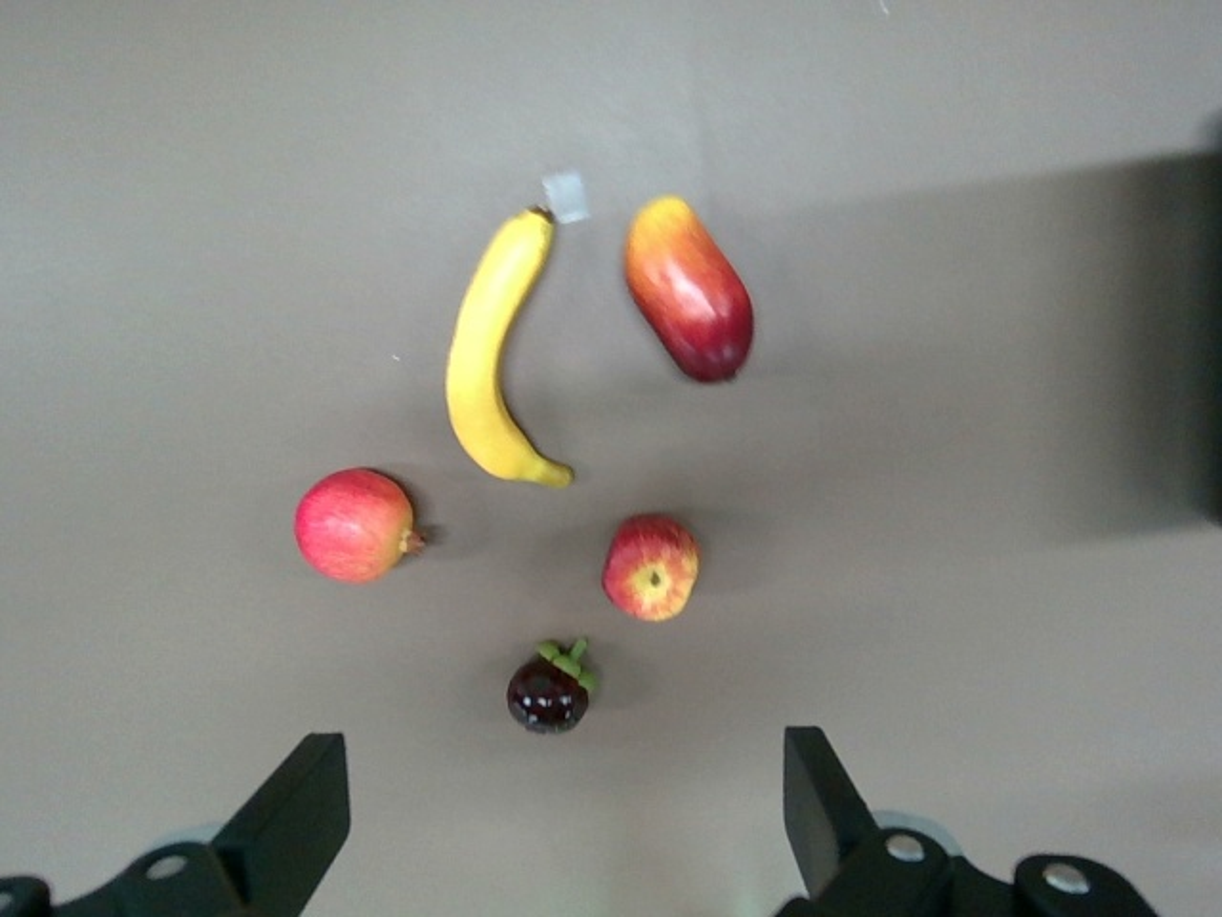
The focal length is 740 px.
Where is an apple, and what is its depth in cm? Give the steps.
Location: (650, 566)
Opposite edges: (635, 618), (669, 516)
Size in pixels = sqrt((669 - 635)**2 + (618 - 516)**2) = 108 px
True size ~ 7.4 cm
Distance from the camera = focal length * true size / size in pixels = 740 * 7.4 / 108 = 50.7 cm
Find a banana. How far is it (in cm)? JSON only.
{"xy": [495, 354], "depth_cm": 49.1}
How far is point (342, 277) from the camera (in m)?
0.506
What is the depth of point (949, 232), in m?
0.494
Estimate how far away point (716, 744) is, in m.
0.611
